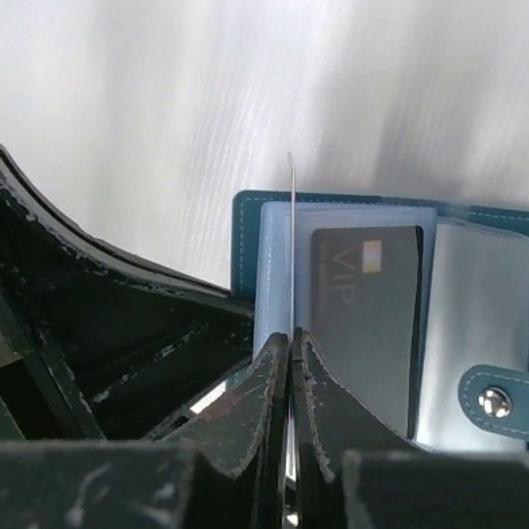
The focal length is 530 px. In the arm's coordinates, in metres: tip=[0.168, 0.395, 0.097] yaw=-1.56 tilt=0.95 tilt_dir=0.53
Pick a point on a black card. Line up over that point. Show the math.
Black card: pixel (365, 293)
Going straight down, the gripper lands at: (344, 327)
Offset right in the image ≈ 0.003 m
Offset up in the image ≈ 0.011 m
Image right, in the arm's axes = (cos(yaw), sin(yaw)) = (cos(-1.56), sin(-1.56)) = (0.011, -1.000)
Image up, in the arm's axes = (-sin(yaw), cos(yaw)) = (1.000, 0.011)
Move = offset right × image right + offset up × image up = 0.003 × (0.011, -1.000) + 0.011 × (1.000, 0.011) = (0.011, -0.003) m
New position = tip + move = (0.168, 0.395) + (0.011, -0.003) = (0.179, 0.392) m
Length of the move = √(0.011² + (-0.003)²) = 0.011 m
Lined up to begin with (within 0.02 m)? 0.011 < 0.02, so yes
